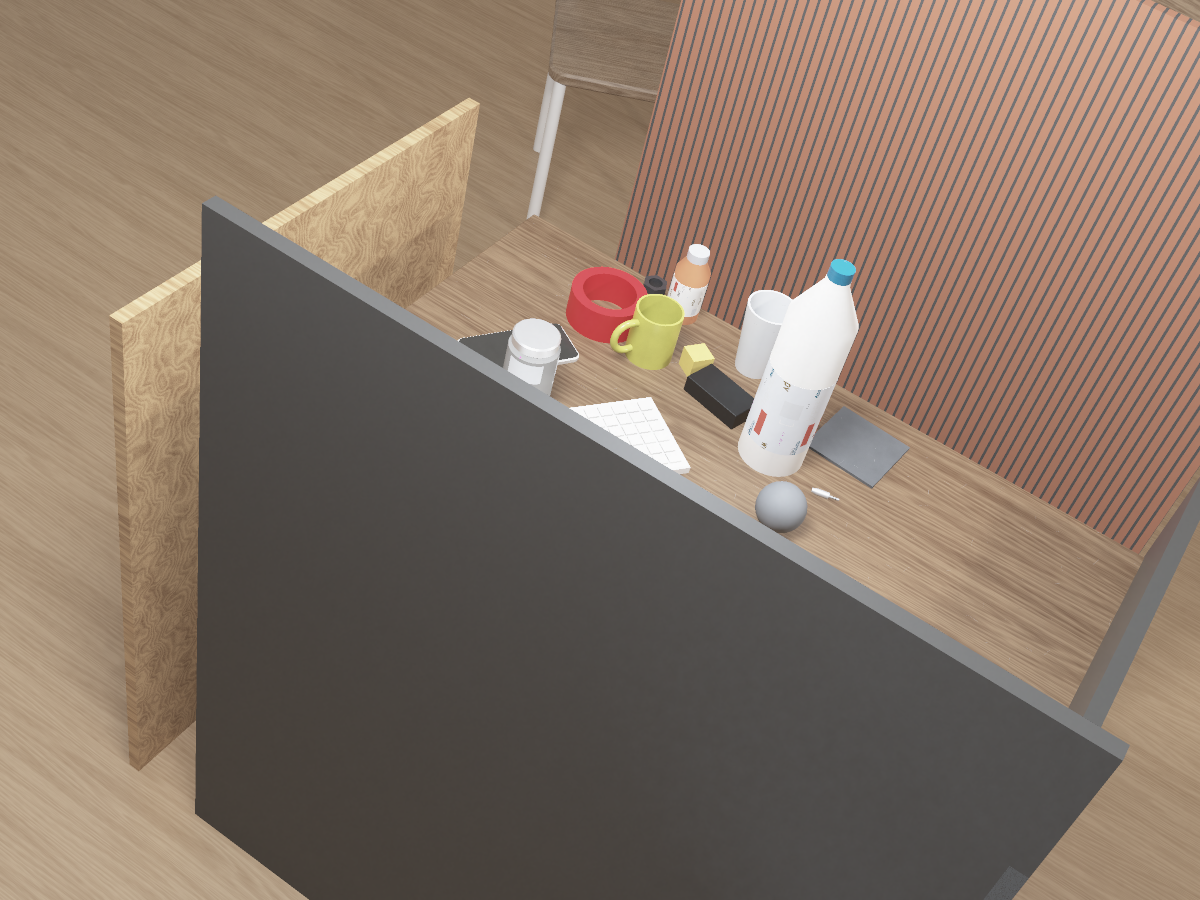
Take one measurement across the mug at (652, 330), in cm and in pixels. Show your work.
Physical size ~ 10.2 cm
Endpoints: (632, 361), (673, 299)
Apparent size = sqrt((673 - 632)**2 + (361 - 299)**2) = 74 px
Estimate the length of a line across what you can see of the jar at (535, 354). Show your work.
Physical size ~ 6.3 cm
Endpoints: (507, 348), (557, 360)
Apparent size = sqrt((557 - 507)**2 + (360 - 348)**2) = 51 px
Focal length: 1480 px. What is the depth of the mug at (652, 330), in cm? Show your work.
Depth = focal length * physical size / apparent size = 1480 * 10.2 / 74 = 204.0 cm
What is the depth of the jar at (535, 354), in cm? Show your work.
Depth = focal length * physical size / apparent size = 1480 * 6.3 / 51 = 182.8 cm
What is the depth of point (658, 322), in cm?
203.3
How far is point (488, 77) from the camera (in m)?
3.991
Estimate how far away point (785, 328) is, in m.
1.782
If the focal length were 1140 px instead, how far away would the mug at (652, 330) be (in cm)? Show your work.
Depth = focal length * physical size / apparent size = 1140 * 10.2 / 74 = 157.1 cm
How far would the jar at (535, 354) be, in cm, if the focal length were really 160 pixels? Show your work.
Depth = focal length * physical size / apparent size = 160 * 6.3 / 51 = 19.8 cm
